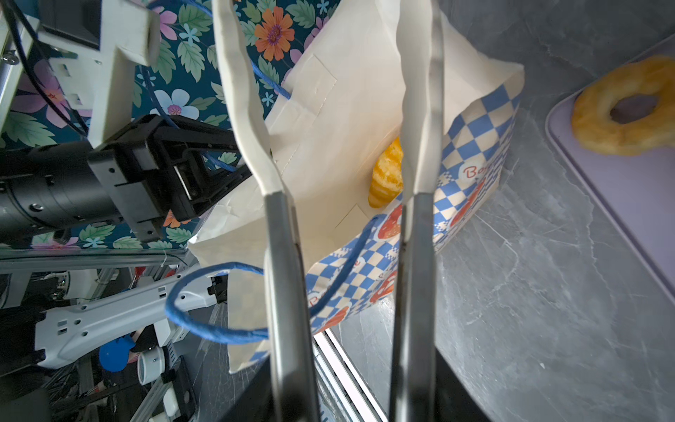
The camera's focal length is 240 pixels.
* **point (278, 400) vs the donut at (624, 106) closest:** point (278, 400)
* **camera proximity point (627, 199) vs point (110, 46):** point (110, 46)
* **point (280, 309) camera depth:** 6.7cm
